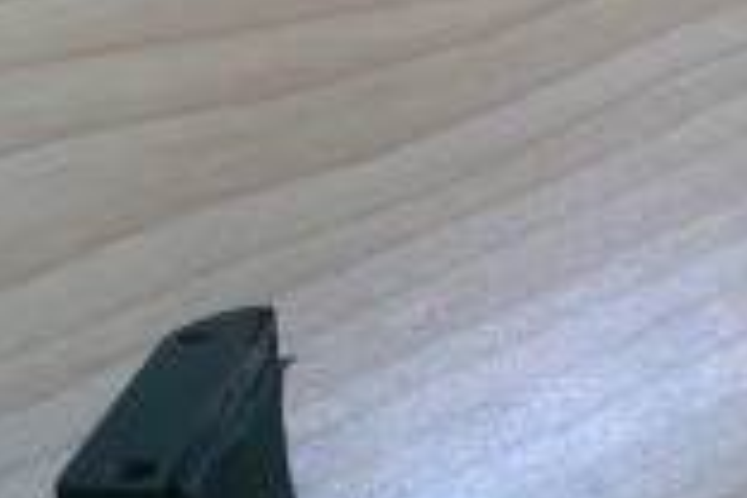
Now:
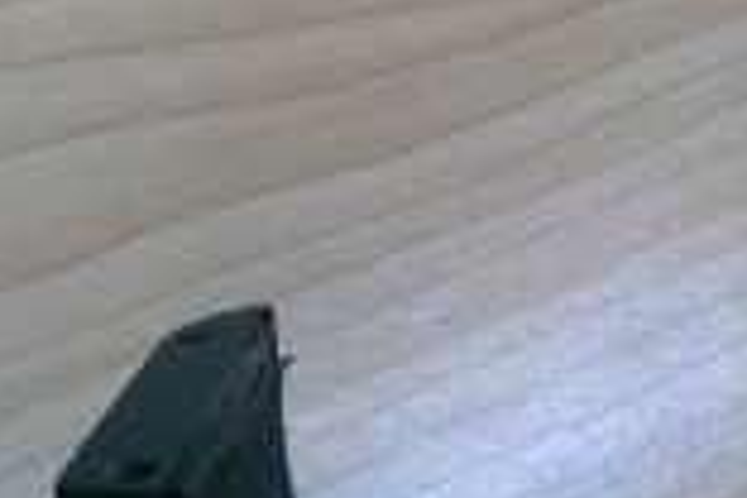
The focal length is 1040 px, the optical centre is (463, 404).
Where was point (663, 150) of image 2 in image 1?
[650, 145]
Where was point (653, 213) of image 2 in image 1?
[640, 209]
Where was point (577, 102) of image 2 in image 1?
[561, 98]
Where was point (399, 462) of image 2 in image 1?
[376, 469]
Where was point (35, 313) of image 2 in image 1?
[5, 322]
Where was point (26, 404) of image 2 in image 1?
out of view
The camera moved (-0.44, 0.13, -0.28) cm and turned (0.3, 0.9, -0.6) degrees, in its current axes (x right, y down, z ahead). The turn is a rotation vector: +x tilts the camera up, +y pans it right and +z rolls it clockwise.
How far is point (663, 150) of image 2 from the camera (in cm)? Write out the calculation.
In image 1: (650, 145)
Lens distortion: small
Without the rotation = (650, 145) rotated by (-0.3, -0.9, 0.6) degrees = (636, 153)
Parallax in x = 636 - 663 = -27 px
Pixels from centre = 636 - 463 = 173 px
Depth = (focal length * move right - pixels from centre * move ahead) / parallax = (1040 * (-0.44) - 173 * (-0.28)) / (-27) = (-457.6 - (-48.44)) / (-27) = -409.16 / (-27) = 15.2 cm
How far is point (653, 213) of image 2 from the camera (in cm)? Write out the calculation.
In image 1: (640, 209)
Lens distortion: small
Without the rotation = (640, 209) rotated by (-0.3, -0.9, 0.6) degrees = (625, 217)
Parallax in x = 625 - 653 = -28 px
Pixels from centre = 625 - 463 = 162 px
Depth = (focal length * move right - pixels from centre * move ahead) / parallax = (1040 * (-0.44) - 162 * (-0.28)) / (-28) = (-457.6 - (-45.36)) / (-28) = -412.24 / (-28) = 14.7 cm
